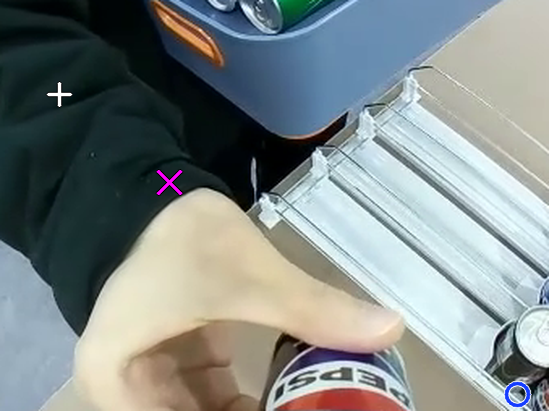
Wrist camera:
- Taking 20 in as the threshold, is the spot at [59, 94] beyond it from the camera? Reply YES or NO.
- NO
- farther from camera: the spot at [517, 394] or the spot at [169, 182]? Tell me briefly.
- I think the spot at [517, 394].
